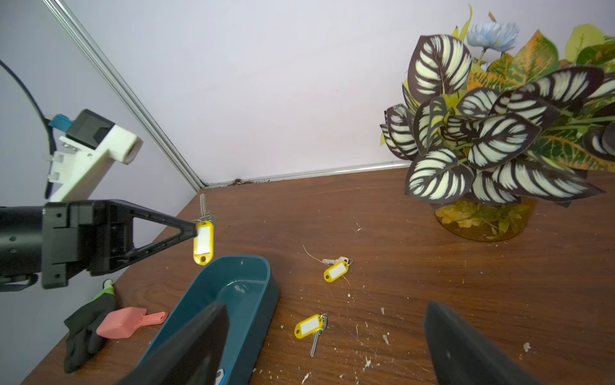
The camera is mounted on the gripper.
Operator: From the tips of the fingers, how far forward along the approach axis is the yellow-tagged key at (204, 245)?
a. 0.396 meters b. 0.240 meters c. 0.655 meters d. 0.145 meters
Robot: d
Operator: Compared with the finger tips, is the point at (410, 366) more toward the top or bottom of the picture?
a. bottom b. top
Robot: a
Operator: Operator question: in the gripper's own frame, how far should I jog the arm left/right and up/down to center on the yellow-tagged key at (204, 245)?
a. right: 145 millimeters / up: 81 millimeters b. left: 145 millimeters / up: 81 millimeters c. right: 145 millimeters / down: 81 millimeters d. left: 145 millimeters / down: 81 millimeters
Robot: d
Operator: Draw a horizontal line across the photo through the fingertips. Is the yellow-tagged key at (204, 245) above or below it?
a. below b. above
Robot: b
